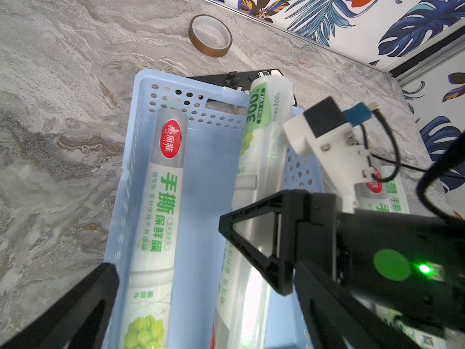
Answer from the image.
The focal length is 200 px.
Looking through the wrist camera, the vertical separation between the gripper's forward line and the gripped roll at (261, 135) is 2cm up.
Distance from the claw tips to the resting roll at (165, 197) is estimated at 14cm.
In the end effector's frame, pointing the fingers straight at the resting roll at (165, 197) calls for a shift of 5cm left and 4cm down.
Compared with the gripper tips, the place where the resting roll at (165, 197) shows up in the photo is higher.
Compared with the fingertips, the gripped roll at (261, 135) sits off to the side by 6cm right.
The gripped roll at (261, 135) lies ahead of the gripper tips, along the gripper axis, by 14cm.
